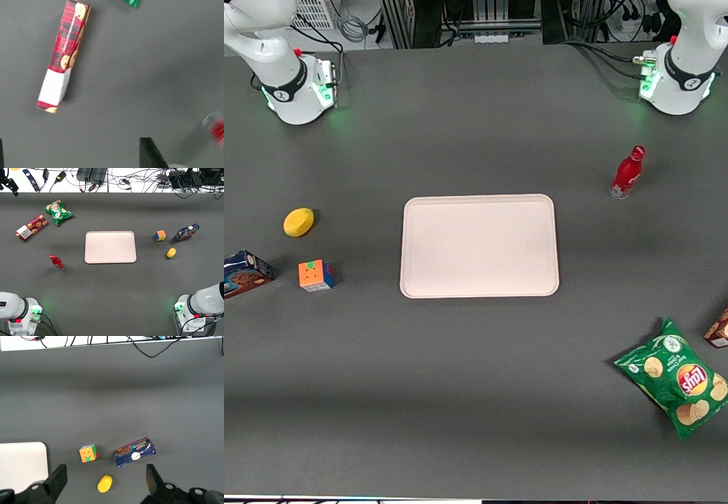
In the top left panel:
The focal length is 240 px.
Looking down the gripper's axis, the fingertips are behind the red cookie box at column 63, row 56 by 12.3 inches.
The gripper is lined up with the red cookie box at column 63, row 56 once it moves 1.3 inches left and 0.6 inches up.
